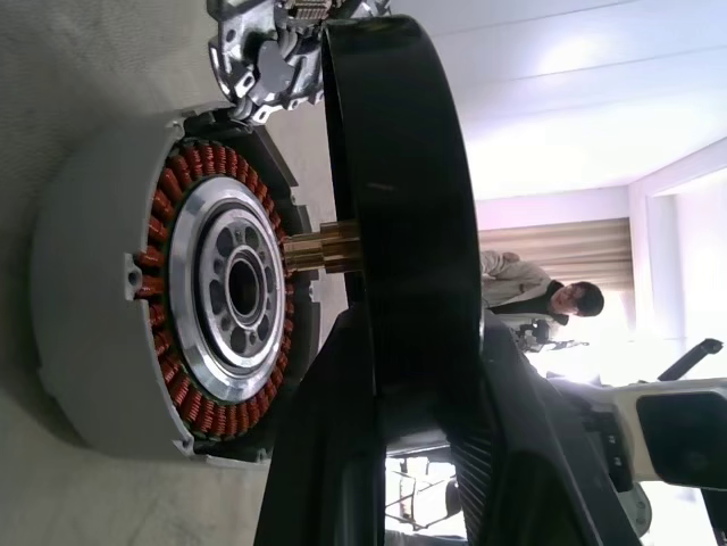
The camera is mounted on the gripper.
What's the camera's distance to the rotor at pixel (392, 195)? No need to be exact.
Around 0.06m.
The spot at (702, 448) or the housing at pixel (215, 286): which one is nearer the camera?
the housing at pixel (215, 286)
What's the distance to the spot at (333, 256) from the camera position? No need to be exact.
Around 0.08m.
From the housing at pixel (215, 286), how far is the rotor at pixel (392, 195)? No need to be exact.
I'd say 0.07m.
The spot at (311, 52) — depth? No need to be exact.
About 0.13m from the camera.
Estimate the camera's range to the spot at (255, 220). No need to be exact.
Looks like 0.13m.
